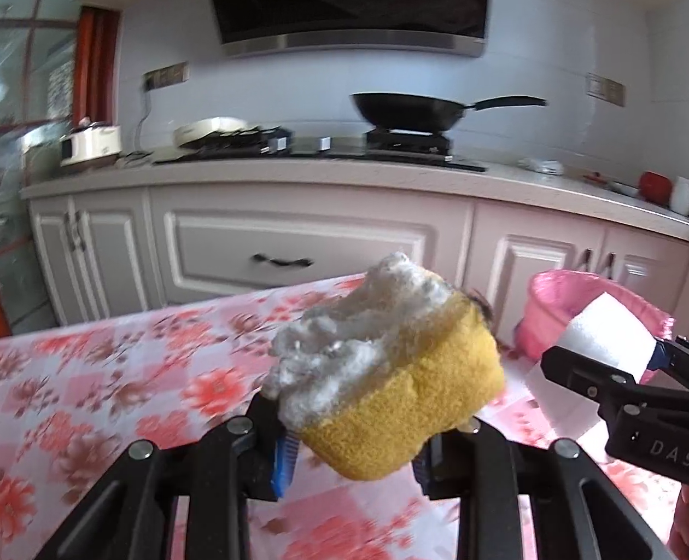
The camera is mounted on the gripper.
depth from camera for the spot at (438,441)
Roughly 2.9 inches.

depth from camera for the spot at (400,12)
Roughly 30.4 inches.

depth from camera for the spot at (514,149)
Roughly 39.3 inches.

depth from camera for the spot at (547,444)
Roughly 10.3 inches.

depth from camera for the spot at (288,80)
Roughly 41.6 inches.

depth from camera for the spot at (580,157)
Roughly 37.0 inches.

